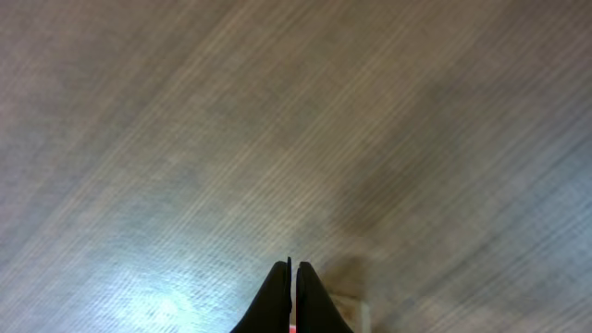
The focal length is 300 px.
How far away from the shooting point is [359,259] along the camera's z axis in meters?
0.123

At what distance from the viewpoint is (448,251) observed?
116 millimetres

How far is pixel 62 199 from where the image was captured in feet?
0.511

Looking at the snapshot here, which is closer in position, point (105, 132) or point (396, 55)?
point (396, 55)

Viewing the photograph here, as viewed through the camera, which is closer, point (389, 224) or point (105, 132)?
point (389, 224)

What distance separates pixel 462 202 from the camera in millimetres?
115

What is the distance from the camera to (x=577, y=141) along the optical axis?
0.107 metres

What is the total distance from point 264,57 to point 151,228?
0.317 feet

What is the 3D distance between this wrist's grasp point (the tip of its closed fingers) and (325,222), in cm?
3.6

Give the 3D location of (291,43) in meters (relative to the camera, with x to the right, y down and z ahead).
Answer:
(-0.001, -0.053, 0.130)

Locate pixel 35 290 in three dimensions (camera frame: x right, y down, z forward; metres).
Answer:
(-0.138, 0.067, 0.159)

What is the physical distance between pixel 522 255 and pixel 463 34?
3.42 inches

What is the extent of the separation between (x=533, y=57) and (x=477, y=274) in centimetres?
8.4

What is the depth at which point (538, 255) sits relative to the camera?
0.110m

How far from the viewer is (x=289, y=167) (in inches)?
5.11

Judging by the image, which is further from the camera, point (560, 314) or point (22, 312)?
point (22, 312)

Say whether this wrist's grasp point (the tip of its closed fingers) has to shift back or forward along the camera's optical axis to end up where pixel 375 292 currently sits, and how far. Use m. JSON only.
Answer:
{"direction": "forward", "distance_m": 0.027}

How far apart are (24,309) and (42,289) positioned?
0.016m

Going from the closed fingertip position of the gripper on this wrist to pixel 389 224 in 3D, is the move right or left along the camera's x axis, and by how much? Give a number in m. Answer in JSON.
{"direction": "right", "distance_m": 0.039}

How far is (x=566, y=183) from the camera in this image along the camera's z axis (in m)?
0.108

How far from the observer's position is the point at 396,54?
12.1cm

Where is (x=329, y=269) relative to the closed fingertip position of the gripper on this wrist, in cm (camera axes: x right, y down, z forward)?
(1.6, 0.9, 3.1)

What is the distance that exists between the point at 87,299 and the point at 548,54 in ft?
0.759

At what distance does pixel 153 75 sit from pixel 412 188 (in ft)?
0.424

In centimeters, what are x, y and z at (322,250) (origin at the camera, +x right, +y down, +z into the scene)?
(1.2, 3.6, 12.7)
